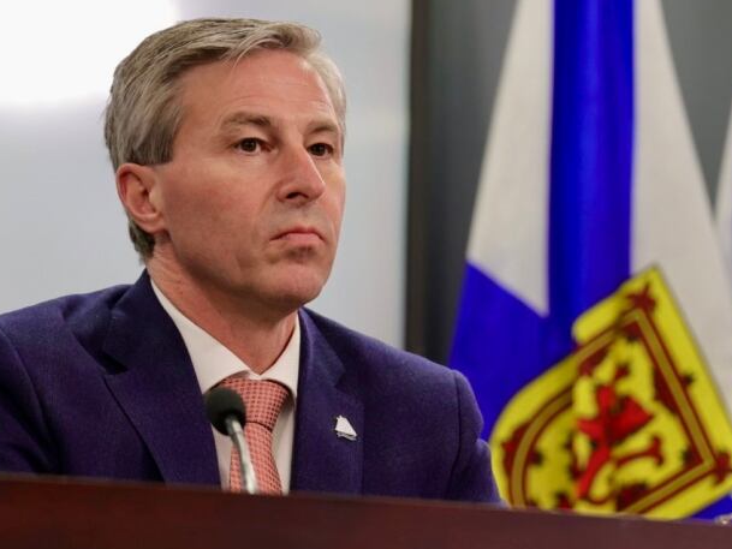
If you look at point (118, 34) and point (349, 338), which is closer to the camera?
point (349, 338)

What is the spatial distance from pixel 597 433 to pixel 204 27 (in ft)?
7.56

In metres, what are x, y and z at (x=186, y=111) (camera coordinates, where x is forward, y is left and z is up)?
(4.67, 0.28, 0.25)

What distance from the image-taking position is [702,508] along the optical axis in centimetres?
678

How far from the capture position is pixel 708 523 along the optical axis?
2.95 meters

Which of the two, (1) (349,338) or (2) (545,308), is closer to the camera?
(1) (349,338)

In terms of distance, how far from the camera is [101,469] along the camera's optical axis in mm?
4214

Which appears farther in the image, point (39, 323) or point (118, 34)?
point (118, 34)

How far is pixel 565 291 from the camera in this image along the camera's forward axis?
7092 millimetres

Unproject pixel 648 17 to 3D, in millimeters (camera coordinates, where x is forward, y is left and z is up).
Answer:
(7198, -679, 619)

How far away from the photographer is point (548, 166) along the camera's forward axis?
7155 mm

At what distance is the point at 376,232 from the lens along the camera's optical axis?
7.44 metres

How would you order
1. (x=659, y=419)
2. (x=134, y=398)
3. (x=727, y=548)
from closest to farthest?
(x=727, y=548) → (x=134, y=398) → (x=659, y=419)

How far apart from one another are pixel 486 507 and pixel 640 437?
4.13m

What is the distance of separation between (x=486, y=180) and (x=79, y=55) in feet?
3.31

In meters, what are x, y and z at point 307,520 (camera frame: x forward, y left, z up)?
(2.60, 0.05, -0.21)

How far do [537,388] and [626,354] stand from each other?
0.23m

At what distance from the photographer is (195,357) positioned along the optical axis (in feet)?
15.0

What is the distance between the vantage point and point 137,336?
4546mm

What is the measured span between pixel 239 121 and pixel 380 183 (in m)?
2.83

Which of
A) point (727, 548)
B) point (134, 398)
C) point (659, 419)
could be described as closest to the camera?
point (727, 548)

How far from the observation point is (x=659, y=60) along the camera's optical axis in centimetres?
716

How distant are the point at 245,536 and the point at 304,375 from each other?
6.98 ft
